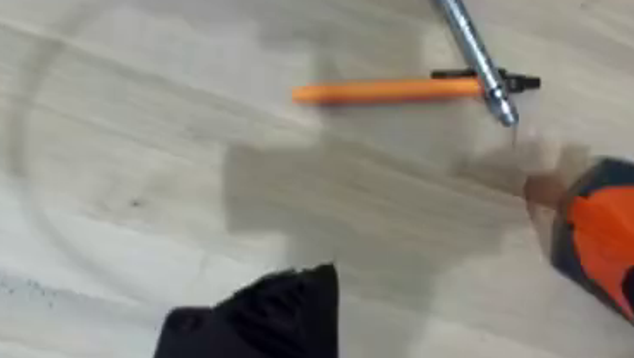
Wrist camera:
How far back from the lens is the spot at pixel (411, 353)? Answer: 15.9in
What is the distance between the camera and the spot at pixel (152, 6)? Answer: 14.1in
Is it more than 30in from the camera to the spot at pixel (129, 114)? Answer yes or no. Answer: no
Between the spot at pixel (500, 14) and the spot at pixel (38, 174), how far is it? Answer: 11.2in
How far into the scene is the spot at pixel (500, 14), counting from the camera? Answer: 14.6in
Distance from camera to the spot at pixel (505, 314): does it exceed 10in? Answer yes or no. Answer: yes
is the camera less than 20in away from the spot at pixel (146, 116)
Answer yes or no. Answer: yes
Depth of the spot at pixel (38, 174) from the viewer? Answer: 14.6in
